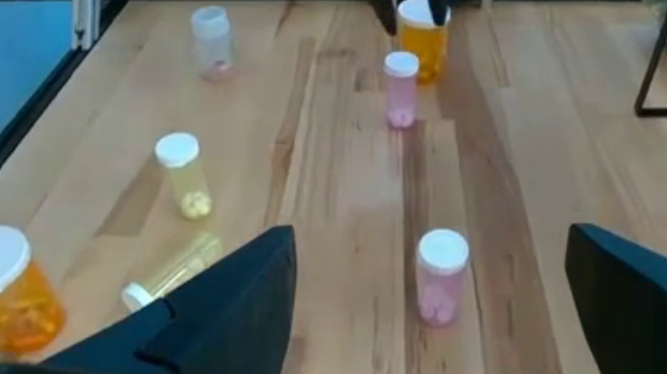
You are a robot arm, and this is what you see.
If this photo were cropped to just its left half, would most of the pink bottle seen at (440, 293) survive the crop? Return JSON. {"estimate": "no"}
By the rule that equal-sized things look smaller with distance, which of two equal-sized objects at these positions would seem largest, the upright orange medicine bottle seen at (423, 40) or the pink bottle seen at (440, 293)? Return JSON. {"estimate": "the pink bottle"}
